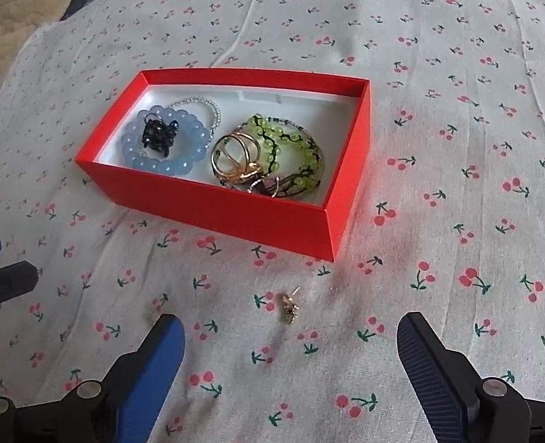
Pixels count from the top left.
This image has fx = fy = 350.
How much depth separates the spot at <51, 337> from the spot at <109, 217>?
Answer:
Close to 47 mm.
how far the spot at <543, 255> from the spot at <472, 274>
Answer:
Close to 49 mm.
What's the depth to the spot at <417, 349>?
Answer:
Its depth is about 90 mm.
